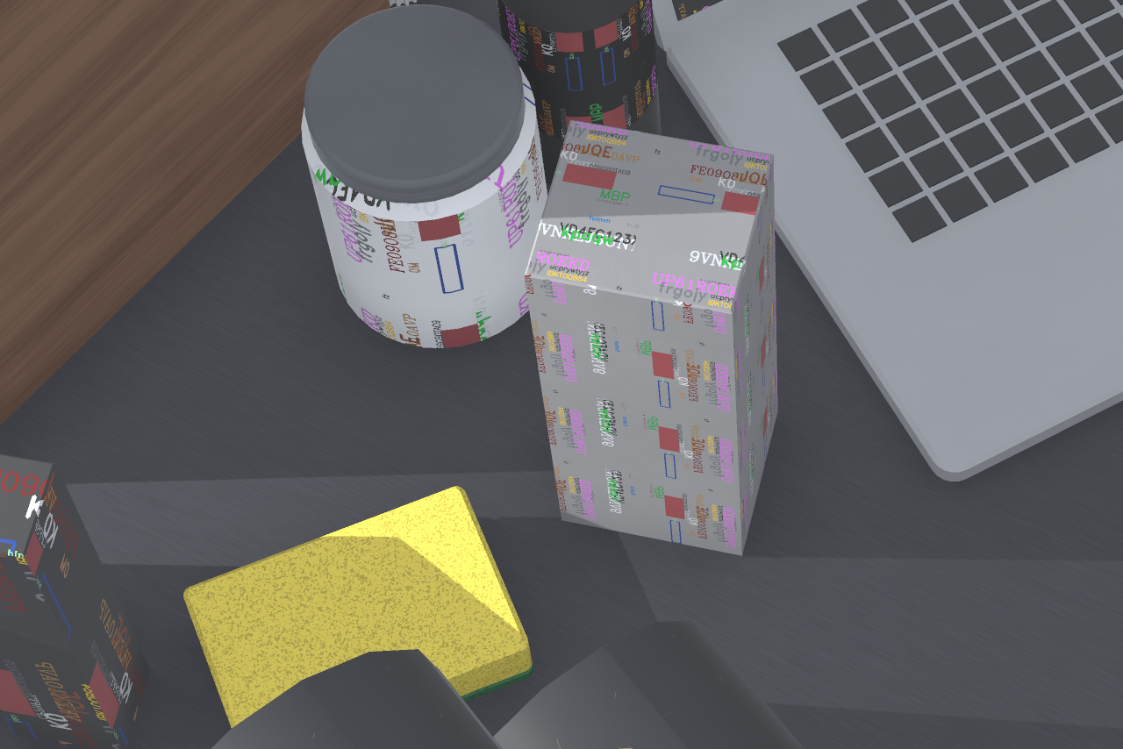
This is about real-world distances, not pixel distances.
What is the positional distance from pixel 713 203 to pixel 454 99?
5.80 inches

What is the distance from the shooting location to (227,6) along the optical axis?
121.3 centimetres

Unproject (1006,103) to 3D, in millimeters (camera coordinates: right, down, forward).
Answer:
(182, -111, 1285)

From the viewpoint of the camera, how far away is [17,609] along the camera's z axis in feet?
3.533

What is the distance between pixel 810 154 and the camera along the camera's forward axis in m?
1.280

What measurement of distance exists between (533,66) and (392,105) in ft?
0.241

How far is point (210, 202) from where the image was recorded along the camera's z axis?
50.77 inches

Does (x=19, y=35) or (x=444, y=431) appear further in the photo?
(x=444, y=431)

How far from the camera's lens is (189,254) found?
1292 mm

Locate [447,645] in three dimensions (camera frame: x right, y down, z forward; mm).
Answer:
(-43, 101, 1167)

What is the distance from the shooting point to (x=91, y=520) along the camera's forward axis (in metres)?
1.236

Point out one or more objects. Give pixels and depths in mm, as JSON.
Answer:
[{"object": "sponge", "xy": [364, 606], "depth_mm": 1177}, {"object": "box", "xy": [657, 332], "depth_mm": 1069}]

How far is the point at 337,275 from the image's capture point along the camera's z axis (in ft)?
4.138

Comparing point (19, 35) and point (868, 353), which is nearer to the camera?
point (19, 35)

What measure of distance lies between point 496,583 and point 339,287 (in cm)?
16.0

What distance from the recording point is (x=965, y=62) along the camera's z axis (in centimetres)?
129.6

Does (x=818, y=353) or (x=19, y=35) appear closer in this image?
(x=19, y=35)

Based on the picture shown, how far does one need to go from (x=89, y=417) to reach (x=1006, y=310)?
0.368m
